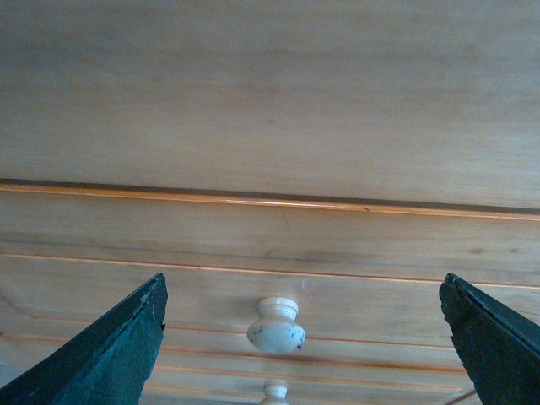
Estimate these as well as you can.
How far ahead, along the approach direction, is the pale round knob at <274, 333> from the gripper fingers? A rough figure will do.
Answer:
About 2 cm, forward only.
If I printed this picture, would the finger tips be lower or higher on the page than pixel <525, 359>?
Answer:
In the picture, the finger tips appear higher than pixel <525, 359>.
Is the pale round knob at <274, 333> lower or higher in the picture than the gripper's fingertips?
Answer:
The pale round knob at <274, 333> is lower in the picture.
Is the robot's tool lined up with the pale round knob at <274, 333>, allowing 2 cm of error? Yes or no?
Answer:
no
